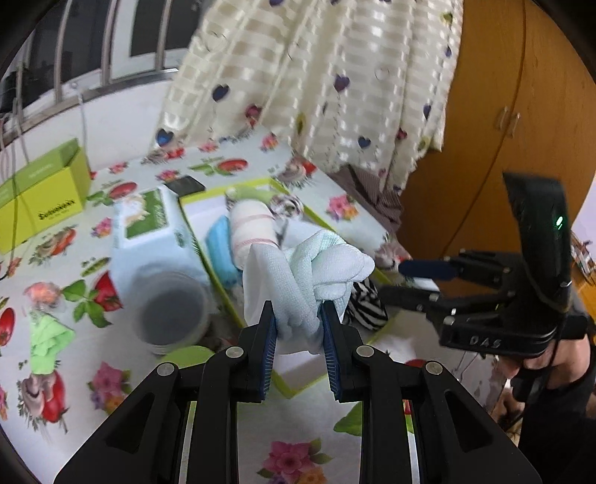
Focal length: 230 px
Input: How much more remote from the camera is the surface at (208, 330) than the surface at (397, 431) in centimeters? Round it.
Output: Subtracting the depth of the surface at (397, 431) from that of the surface at (208, 330) gives 15 centimeters.
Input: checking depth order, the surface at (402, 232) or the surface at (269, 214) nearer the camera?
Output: Between the surface at (402, 232) and the surface at (269, 214), the one that comes first in depth is the surface at (269, 214).
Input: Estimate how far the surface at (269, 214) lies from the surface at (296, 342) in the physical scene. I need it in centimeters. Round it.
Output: The actual distance between the surface at (296, 342) and the surface at (269, 214) is close to 16 centimeters.
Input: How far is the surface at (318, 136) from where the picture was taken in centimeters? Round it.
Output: Seen from the camera, the surface at (318, 136) lies at a depth of 68 centimeters.
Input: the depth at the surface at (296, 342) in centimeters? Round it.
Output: The distance between the camera and the surface at (296, 342) comes out to 11 centimeters.
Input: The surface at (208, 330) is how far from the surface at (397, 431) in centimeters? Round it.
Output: The actual distance between the surface at (397, 431) and the surface at (208, 330) is close to 19 centimeters.
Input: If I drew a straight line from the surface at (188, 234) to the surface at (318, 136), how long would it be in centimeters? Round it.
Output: A string stretched from the surface at (188, 234) to the surface at (318, 136) would measure 61 centimeters.
